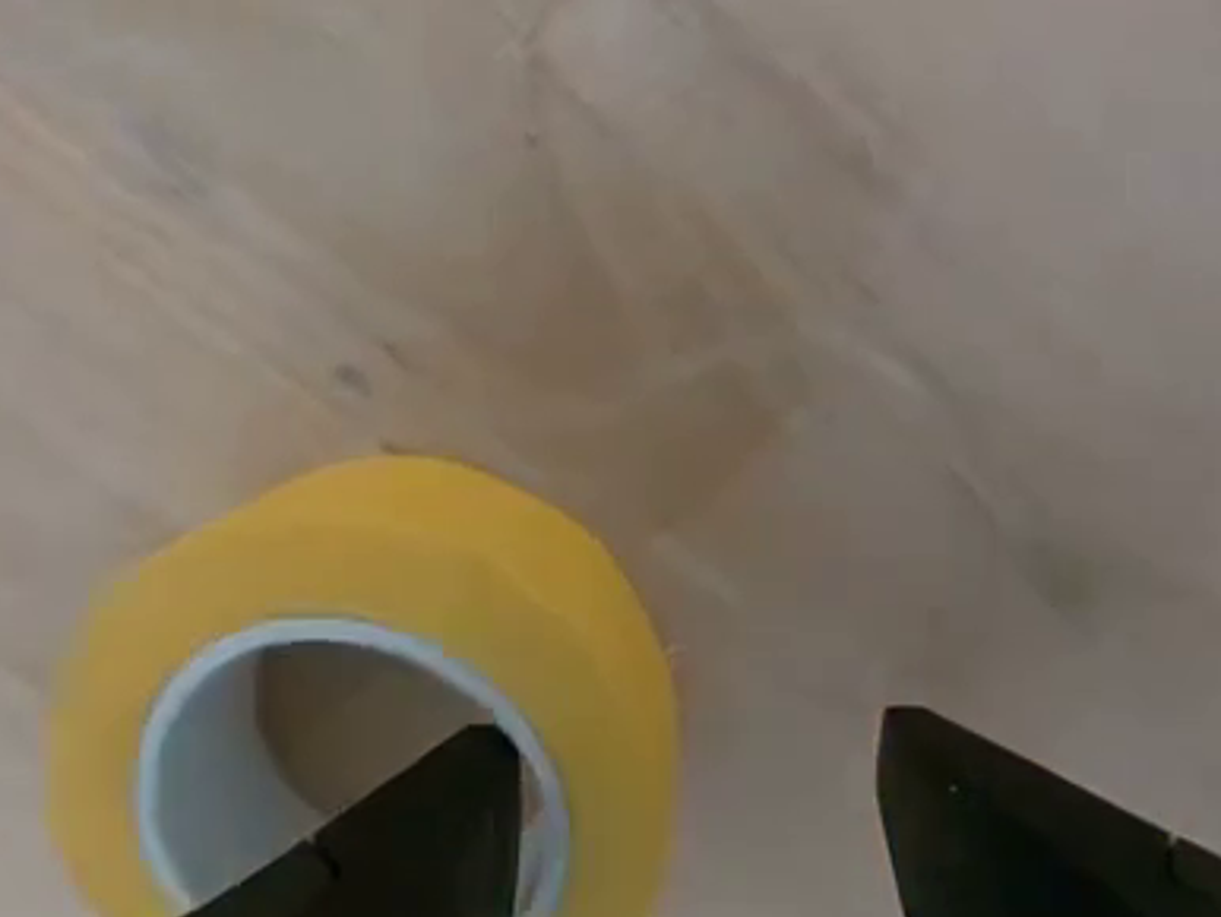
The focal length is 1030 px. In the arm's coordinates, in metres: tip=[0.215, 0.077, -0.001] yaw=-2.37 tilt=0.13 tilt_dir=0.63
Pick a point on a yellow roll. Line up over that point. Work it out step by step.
Yellow roll: pixel (409, 548)
Going straight down, the gripper lands at: (698, 751)
Offset right in the image ≈ -0.026 m
Offset up in the image ≈ 0.027 m
Image right, in the arm's axes = (cos(yaw), sin(yaw)) = (cos(-2.37), sin(-2.37)) = (-0.717, -0.697)
Image up, in the arm's axes = (-sin(yaw), cos(yaw)) = (0.697, -0.717)
Move = offset right × image right + offset up × image up = -0.026 × (-0.717, -0.697) + 0.027 × (0.697, -0.717) = (0.037, -0.001) m
New position = tip + move = (0.215, 0.077) + (0.037, -0.001) = (0.252, 0.076) m
Length of the move = √(0.037² + (-0.001)²) = 0.037 m
Already lined up (within 0.02 m)? 0.037 ≥ 0.02, so no
